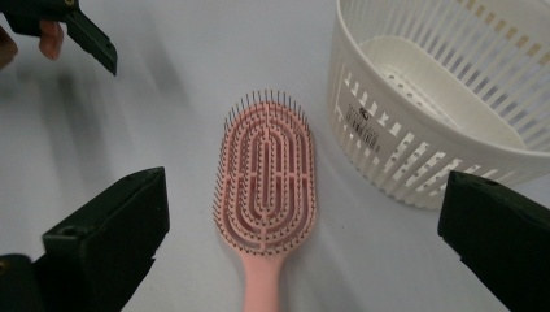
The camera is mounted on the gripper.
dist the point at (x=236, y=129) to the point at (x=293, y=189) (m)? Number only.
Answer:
0.067
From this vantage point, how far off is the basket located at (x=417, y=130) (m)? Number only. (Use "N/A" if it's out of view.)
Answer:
0.132
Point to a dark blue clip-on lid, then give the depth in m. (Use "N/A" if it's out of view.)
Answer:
N/A
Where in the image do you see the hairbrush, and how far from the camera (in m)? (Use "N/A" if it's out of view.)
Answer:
(x=269, y=170), 0.209 m
